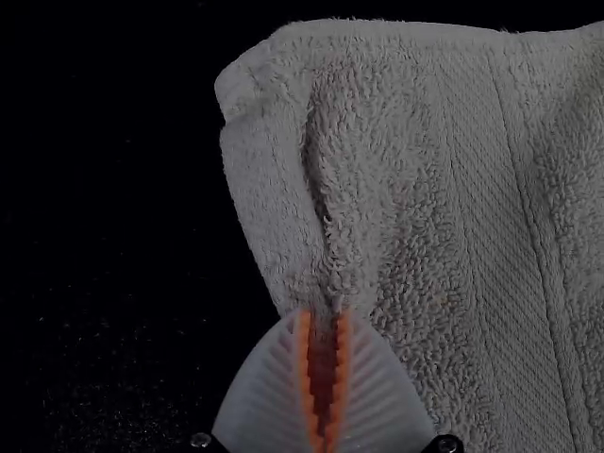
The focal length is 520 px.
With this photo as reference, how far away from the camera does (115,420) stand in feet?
0.36

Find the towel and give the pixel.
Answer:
[395, 179]

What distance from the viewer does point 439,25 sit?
0.447 feet

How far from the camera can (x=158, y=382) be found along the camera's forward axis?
0.11 meters

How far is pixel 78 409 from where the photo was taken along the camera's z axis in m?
0.11

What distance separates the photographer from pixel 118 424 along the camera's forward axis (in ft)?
0.36
